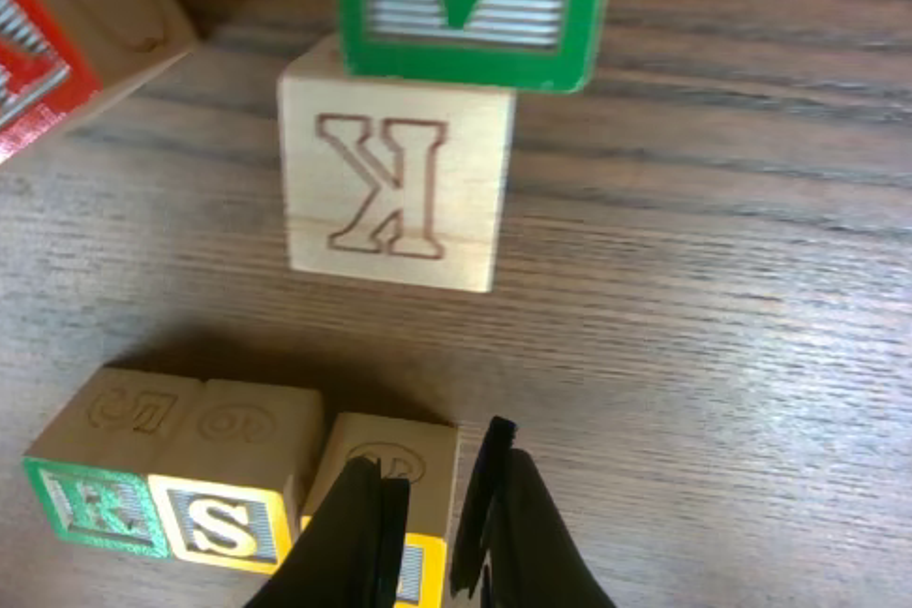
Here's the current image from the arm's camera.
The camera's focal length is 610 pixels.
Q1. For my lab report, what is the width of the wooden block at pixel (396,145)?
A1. 0.030 m.

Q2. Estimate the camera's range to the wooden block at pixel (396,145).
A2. 0.081 m.

